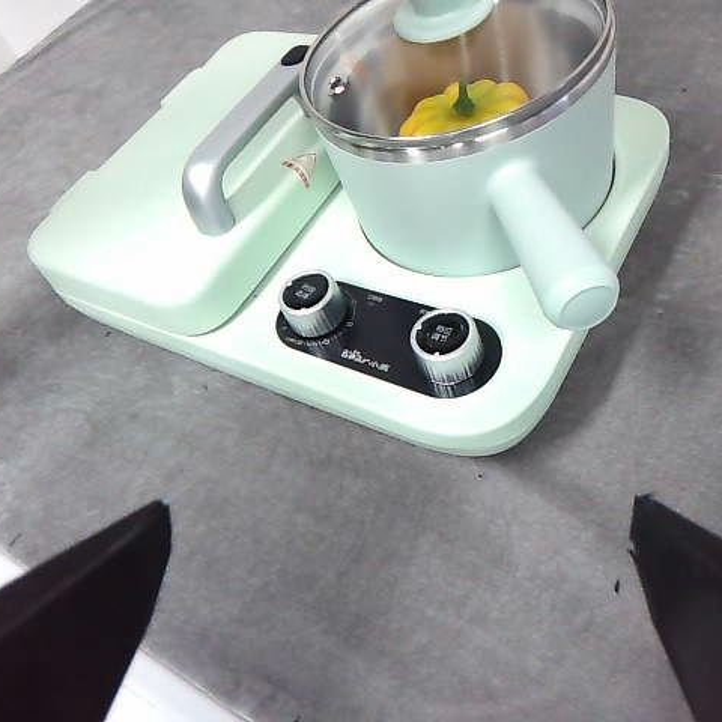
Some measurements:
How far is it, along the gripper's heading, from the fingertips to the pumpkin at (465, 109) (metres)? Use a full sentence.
Moving straight along its axis, the tool tip reaches the level of the pumpkin at (465, 109) after 0.285 m.
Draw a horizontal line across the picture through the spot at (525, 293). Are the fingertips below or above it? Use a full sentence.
In the picture, the fingertips are below the spot at (525, 293).
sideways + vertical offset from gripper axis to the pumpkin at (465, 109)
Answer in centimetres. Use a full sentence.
The in-plane displacement from the gripper axis to the pumpkin at (465, 109) amounts to 3.5 cm to the right and 6.5 cm up.
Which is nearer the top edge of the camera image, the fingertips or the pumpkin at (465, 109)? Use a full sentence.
The pumpkin at (465, 109) is nearer the top of the camera image than the fingertips.
